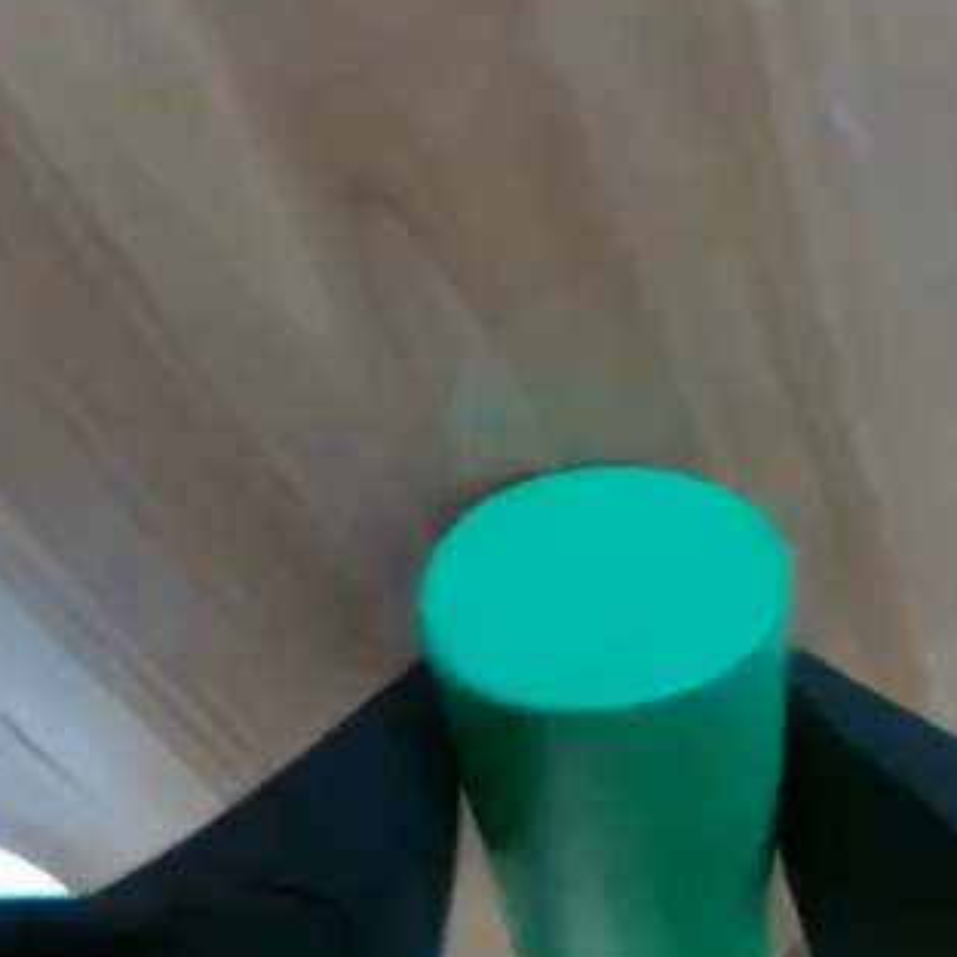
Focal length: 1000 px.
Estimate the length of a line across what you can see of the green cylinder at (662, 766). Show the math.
Actual size ≈ 2.8 cm
Opposite edges: (461, 766), (783, 766)
Size in the image = 783 - 461 = 322 px
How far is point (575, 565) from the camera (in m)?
0.084
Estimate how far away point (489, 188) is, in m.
0.075
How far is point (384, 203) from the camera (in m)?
0.075
